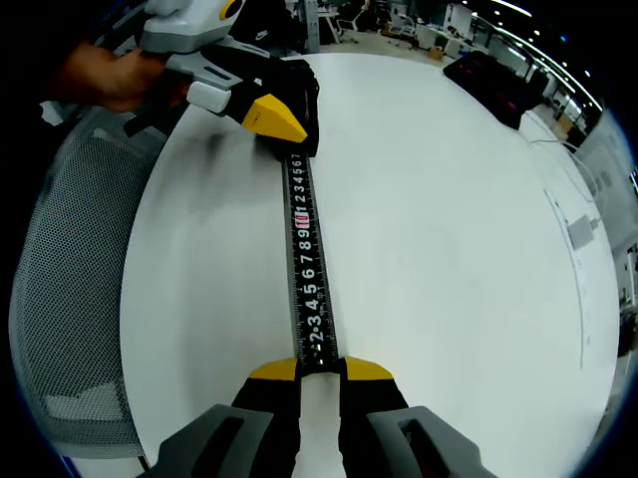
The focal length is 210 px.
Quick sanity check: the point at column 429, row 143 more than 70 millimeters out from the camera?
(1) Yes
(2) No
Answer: 1
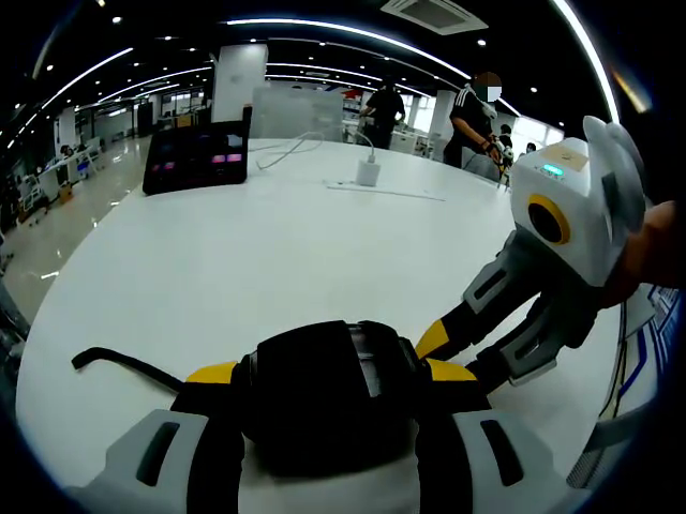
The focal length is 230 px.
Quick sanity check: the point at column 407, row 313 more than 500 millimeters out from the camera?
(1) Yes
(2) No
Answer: 2
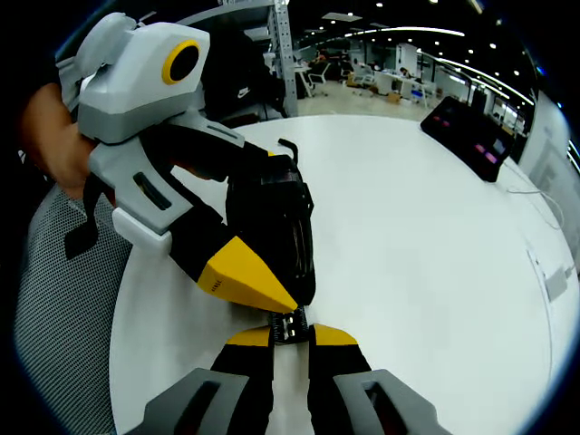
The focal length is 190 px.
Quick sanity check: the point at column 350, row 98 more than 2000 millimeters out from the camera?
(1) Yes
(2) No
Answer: 1
